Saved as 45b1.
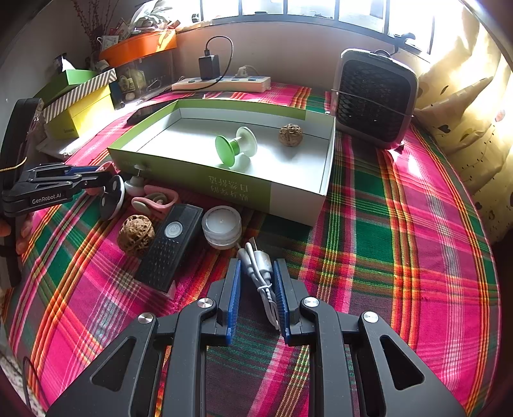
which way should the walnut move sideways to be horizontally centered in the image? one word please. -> Right
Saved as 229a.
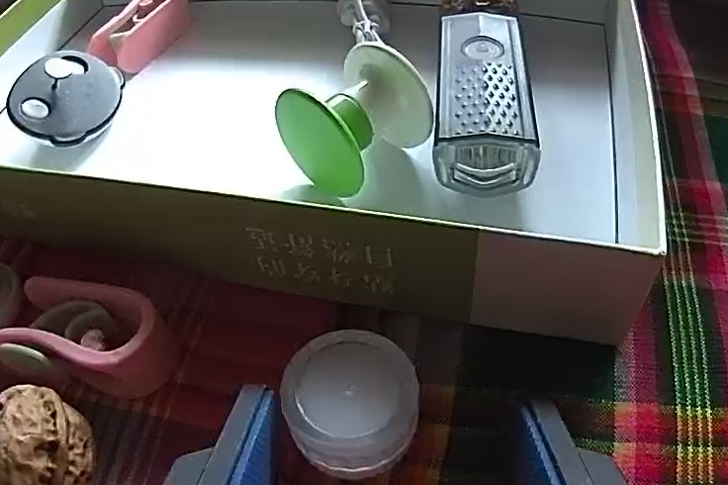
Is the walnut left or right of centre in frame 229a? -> Left
